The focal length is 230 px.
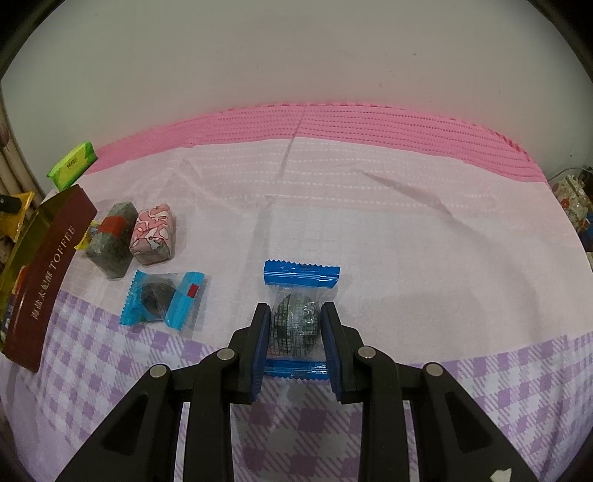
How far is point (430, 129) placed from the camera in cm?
27.4

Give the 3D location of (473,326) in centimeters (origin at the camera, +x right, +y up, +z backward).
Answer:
(11.5, -4.9, -10.8)

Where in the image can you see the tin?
(48, 267)

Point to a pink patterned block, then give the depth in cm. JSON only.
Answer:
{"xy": [154, 234], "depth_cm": 14.6}

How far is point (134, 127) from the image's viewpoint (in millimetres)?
378

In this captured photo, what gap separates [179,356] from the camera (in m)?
0.113

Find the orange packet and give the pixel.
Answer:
(17, 217)

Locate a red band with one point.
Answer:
(113, 226)

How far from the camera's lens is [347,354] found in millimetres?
77

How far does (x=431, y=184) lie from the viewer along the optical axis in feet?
0.630

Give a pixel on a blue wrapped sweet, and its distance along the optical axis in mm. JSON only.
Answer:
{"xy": [163, 299], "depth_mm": 118}

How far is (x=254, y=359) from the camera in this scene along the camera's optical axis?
7.6 centimetres

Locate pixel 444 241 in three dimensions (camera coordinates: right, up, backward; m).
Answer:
(0.115, 0.007, -0.150)

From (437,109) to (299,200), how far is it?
35.0 centimetres

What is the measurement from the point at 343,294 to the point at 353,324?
0.019 m

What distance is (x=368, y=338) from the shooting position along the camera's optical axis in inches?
4.50

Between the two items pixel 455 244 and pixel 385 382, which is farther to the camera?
pixel 455 244

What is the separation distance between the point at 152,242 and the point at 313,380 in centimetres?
14.0

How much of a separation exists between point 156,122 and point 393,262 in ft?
1.717

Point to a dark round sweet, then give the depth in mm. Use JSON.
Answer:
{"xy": [295, 323], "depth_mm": 105}

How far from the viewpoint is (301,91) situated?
32.3 centimetres

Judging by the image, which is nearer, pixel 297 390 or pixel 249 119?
pixel 297 390

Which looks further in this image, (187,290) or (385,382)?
(187,290)
